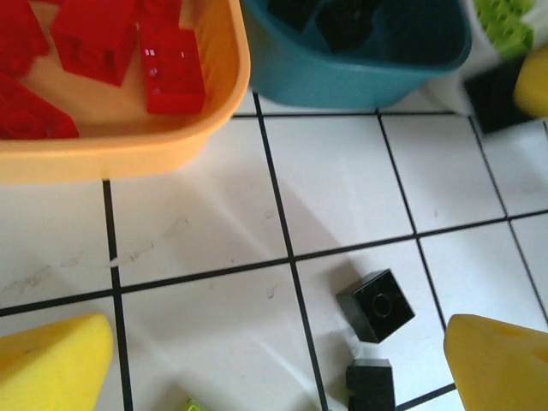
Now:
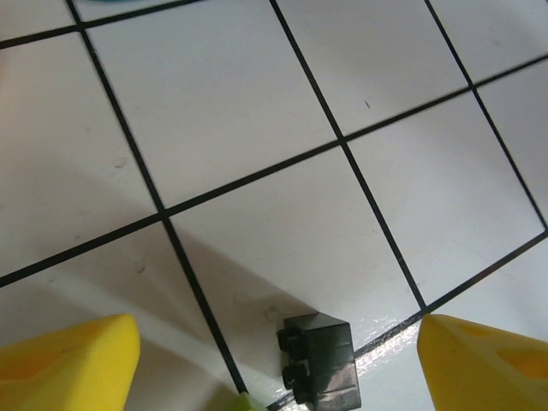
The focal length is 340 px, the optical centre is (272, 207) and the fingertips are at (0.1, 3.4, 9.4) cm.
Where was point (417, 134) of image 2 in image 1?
[467, 245]
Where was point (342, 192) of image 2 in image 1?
[412, 273]
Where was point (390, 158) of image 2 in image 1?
[447, 257]
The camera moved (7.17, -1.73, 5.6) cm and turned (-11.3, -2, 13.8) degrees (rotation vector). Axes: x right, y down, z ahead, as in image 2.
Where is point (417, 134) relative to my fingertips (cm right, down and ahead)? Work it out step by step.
In image 1: (467, 245)
Lens distortion: small
With the camera's turn undone = (467, 245) rotated by (11.3, 2, -13.8) degrees = (481, 128)
Shift in x = 481 − 417 = 64 px
Pixels from centre = 481 − 272 = 209 px
Depth = (focal length × move right − pixels from centre × move ahead) ÷ shift = (340 × 7.17 − 209 × 5.6) ÷ 64 = (2437.8 − 1170.4) ÷ 64 = 1267.4 ÷ 64 = 19.8 cm
Right of the camera = (x − centre x) × depth ÷ focal length = (417 − 272) × 19.8 ÷ 340 = 8.4 cm
Down from the camera = (y − centre y) × depth ÷ focal length = (134 − 207) × 19.8 ÷ 340 = -4.3 cm
Offset = (right, down, depth) − fingertips = (8.4, -4.3, 19.8) − (0.1, 3.4, 9.4) = (8.3, -7.7, 10.4) cm
Between the fingers? no
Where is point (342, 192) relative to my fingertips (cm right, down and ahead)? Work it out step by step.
In image 1: (412, 273)
Lens distortion: small
With the camera's turn undone = (412, 273) rotated by (11.3, 2, -13.8) degrees = (428, 169)
Shift in x = 428 − 342 = 86 px
Pixels from centre = 428 − 272 = 156 px
Depth = (focal length × move right − pixels from centre × move ahead) ÷ shift = (340 × 7.17 − 156 × 5.6) ÷ 86 = (2437.8 − 873.6) ÷ 86 = 1564.2 ÷ 86 = 18.2 cm
Right of the camera = (x − centre x) × depth ÷ focal length = (342 − 272) × 18.2 ÷ 340 = 3.7 cm
Down from the camera = (y − centre y) × depth ÷ focal length = (192 − 207) × 18.2 ÷ 340 = -0.8 cm
Offset = (right, down, depth) − fingertips = (3.7, -0.8, 18.2) − (0.1, 3.4, 9.4) = (3.6, -4.2, 8.8) cm
Between the fingers? no
